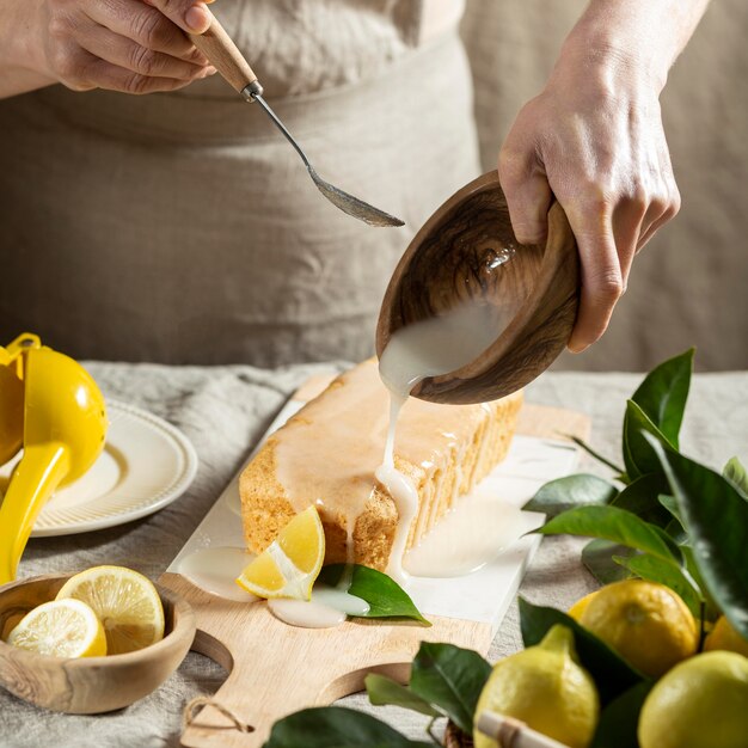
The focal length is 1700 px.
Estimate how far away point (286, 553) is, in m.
1.098
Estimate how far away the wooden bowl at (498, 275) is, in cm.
111.9
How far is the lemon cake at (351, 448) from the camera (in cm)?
119.2
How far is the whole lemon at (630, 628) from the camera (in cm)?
86.3
